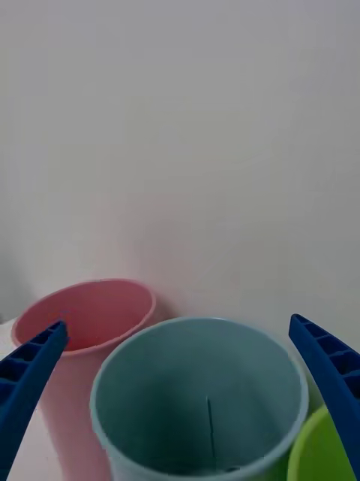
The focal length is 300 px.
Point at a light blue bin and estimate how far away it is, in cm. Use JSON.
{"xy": [199, 391], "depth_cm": 31.3}
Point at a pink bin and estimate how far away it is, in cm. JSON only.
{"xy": [82, 316], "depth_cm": 42.3}
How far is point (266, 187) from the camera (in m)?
0.248
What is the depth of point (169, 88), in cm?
28.5
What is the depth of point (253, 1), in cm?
21.2
